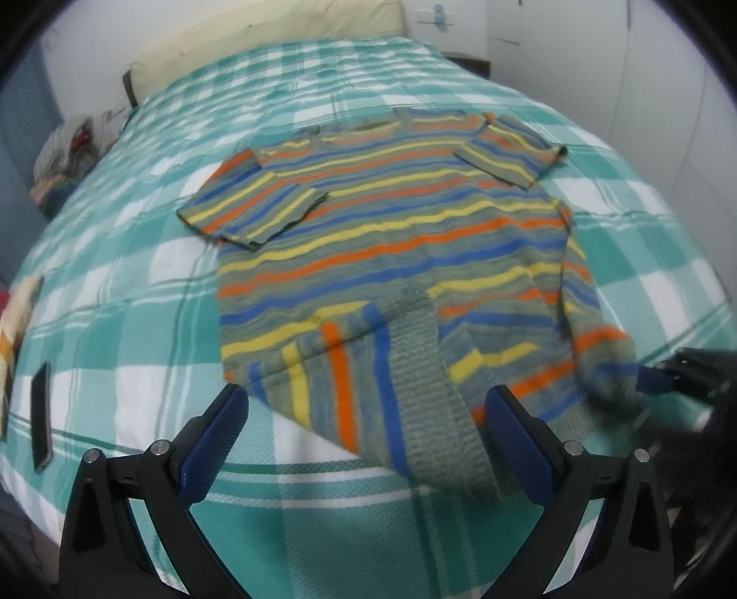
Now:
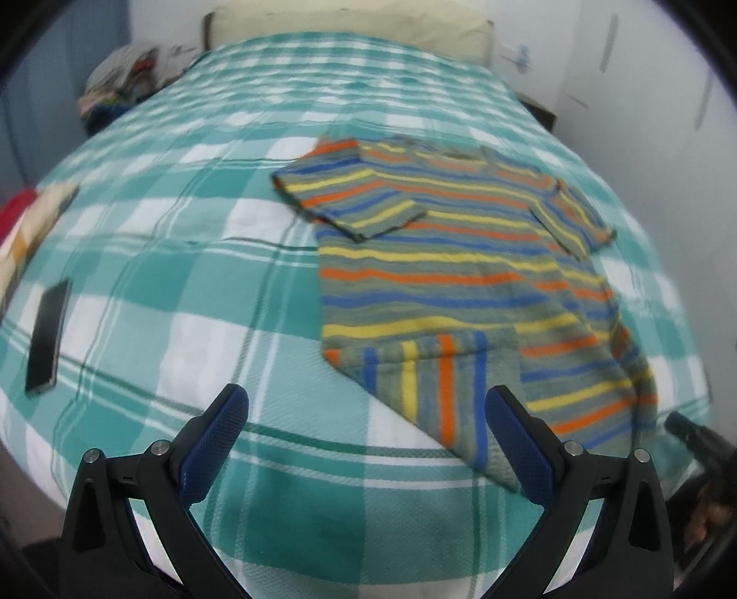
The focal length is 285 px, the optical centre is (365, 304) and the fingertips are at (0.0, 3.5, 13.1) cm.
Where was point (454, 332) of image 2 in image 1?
[341, 316]
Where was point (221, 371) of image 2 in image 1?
[150, 410]
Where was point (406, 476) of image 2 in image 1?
[327, 493]
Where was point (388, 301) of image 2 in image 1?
[279, 303]
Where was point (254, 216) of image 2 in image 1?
[170, 257]
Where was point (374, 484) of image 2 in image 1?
[293, 505]
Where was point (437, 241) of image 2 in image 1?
[338, 220]
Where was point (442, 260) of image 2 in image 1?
[341, 239]
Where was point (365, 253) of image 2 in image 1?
[260, 259]
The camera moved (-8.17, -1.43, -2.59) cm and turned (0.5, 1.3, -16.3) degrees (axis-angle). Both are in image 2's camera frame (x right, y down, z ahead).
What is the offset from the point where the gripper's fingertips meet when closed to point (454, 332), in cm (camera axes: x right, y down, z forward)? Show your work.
Match in image 1: (341, 316)
Lens distortion: small
Without the rotation = (341, 316) rotated by (-0.5, -1.3, 16.3) degrees = (332, 310)
Shift in x = 332 - 454 = -122 px
Pixels from centre = 332 - 365 = -33 px
Depth = (focal length · move right - pixels from centre · move ahead) / shift = (285 · (-8.17) - (-33) · (-2.59)) / (-122) = (-2328.45 - 85.47) / (-122) = -2413.92 / (-122) = 19.8 cm
Right of the camera ≈ 6.4 cm
Down from the camera ≈ 2.1 cm
Offset = (right, down, depth) - fingertips = (6.4, 2.1, 19.8) - (0.0, 3.5, 13.1) = (6.4, -1.4, 6.7) cm
Would closing now pinch that exact spot? no
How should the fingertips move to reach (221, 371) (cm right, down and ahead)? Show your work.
Match in image 1: (150, 410)
Lens distortion: too large to triangulate
Depth ≈ 18.3 cm
Right of the camera ≈ -10.4 cm
Down from the camera ≈ 4.8 cm
Offset = (right, down, depth) - fingertips = (-10.4, 4.8, 18.3) - (0.0, 3.5, 13.1) = (-10.4, 1.3, 5.2) cm
Would closing now pinch that exact spot? no
